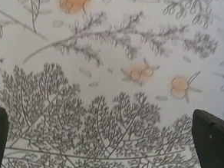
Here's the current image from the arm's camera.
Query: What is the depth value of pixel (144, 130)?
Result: 19.7 centimeters.
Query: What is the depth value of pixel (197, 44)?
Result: 21.0 centimeters.
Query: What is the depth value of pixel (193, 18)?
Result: 21.3 centimeters.
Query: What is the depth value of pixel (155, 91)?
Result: 20.2 centimeters.
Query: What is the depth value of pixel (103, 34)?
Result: 20.5 centimeters.
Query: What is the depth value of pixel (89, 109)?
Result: 19.6 centimeters.
